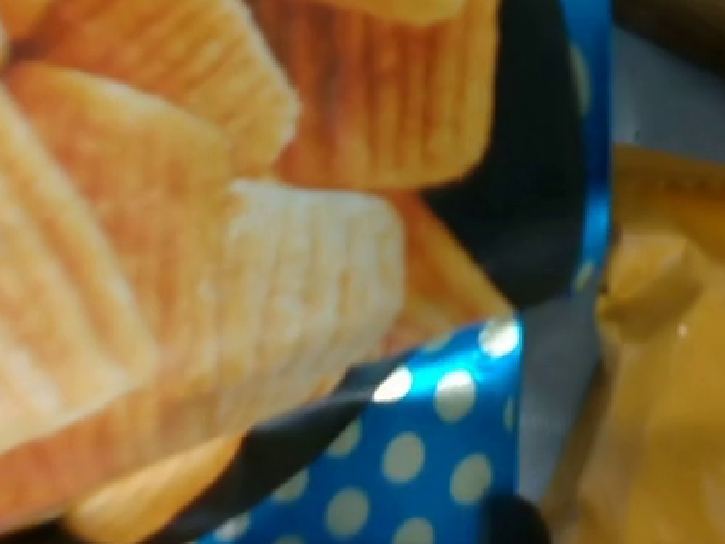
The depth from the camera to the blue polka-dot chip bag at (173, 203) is one hundred two millimetres.
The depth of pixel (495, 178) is one hundred eight millimetres.
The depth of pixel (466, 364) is one hundred thirty-nine millimetres.
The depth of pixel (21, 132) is ninety-six millimetres.
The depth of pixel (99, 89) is ninety-five millimetres.
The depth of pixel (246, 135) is one hundred millimetres.
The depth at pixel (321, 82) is ninety-nine millimetres.
